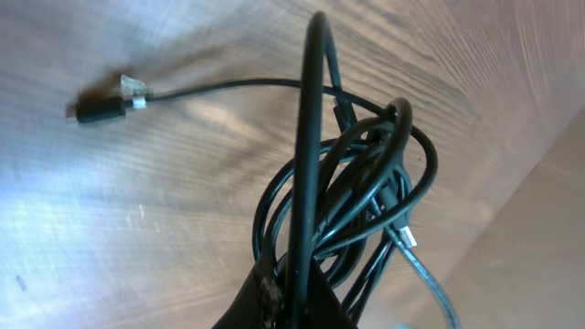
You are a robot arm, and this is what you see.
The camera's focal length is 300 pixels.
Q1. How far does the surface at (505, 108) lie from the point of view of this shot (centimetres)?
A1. Maybe 45.4 centimetres.

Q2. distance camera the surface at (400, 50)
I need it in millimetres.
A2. Somewhere near 258 millimetres.

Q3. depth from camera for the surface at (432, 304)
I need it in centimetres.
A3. The depth is 88.2 centimetres.

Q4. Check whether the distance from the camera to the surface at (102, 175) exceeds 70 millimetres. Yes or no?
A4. Yes

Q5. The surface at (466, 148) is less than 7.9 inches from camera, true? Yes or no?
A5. No

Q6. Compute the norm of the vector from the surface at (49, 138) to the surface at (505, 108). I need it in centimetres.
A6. I'd say 54.9 centimetres.

